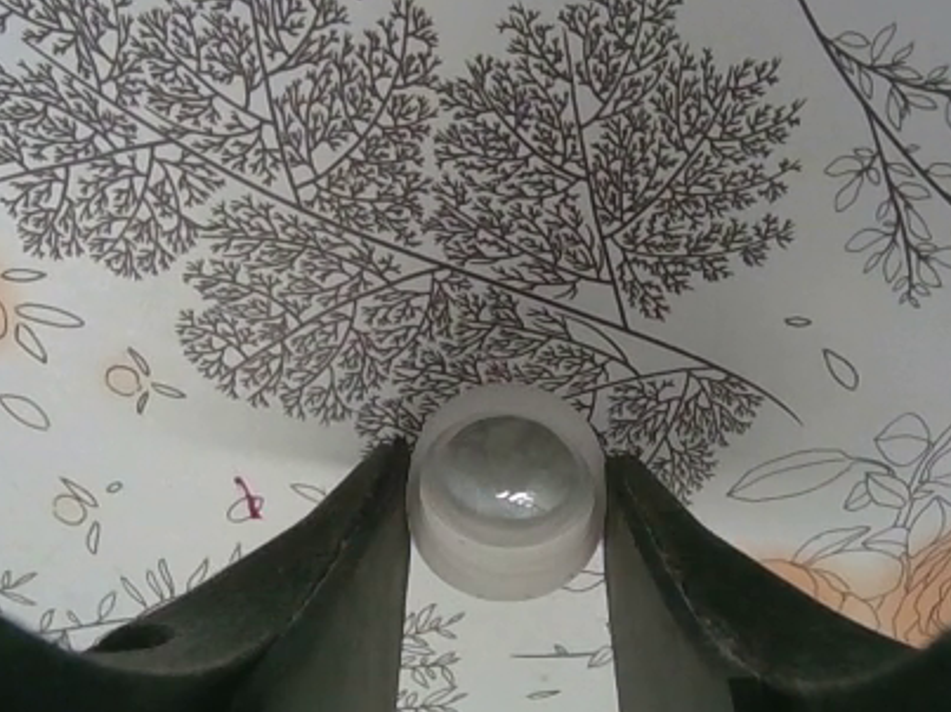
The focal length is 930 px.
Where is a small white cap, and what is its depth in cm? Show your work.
Pixel: (506, 463)
Endpoints: (504, 385), (504, 600)
Span in the image = 600 - 385 = 215 px
Real span ≈ 3.7 cm
Depth = focal length · real span / span in the image = 930 · 3.7 / 215 = 16.0 cm
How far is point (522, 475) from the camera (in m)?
0.15
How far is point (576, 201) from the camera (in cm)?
13.4
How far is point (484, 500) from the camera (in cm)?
14.9
